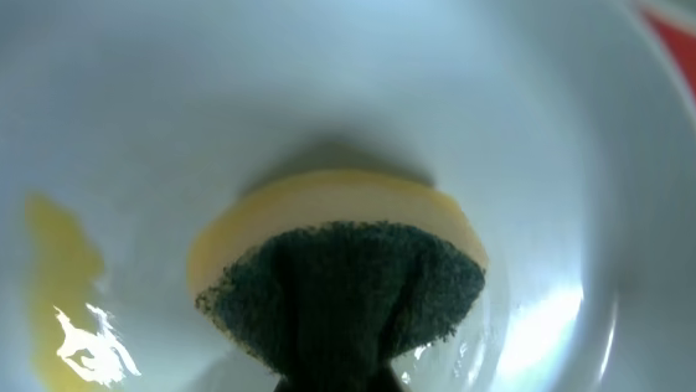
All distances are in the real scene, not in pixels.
[INFO] Euclidean pixel (x=405, y=191)–pixel (x=503, y=36): 4 cm.
[INFO] 3D distance between pixel (x=34, y=120) and pixel (x=572, y=210): 12 cm.
[INFO] pixel (x=572, y=210) camera distance: 10 cm.
[INFO] pixel (x=202, y=272) to pixel (x=320, y=92) straight line: 5 cm.
[INFO] pixel (x=599, y=231) depth (from camera): 10 cm.
